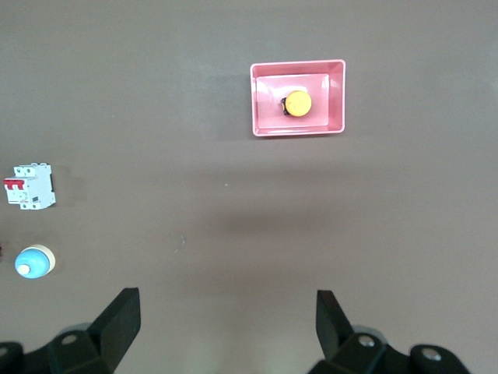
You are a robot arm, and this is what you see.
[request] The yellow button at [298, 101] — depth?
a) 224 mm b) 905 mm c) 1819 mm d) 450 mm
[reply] d)
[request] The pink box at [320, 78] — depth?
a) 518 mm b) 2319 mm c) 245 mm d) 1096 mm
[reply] a)
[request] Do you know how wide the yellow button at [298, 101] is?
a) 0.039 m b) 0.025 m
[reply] a)
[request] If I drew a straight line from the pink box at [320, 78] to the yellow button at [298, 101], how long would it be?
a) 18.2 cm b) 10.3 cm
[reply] b)
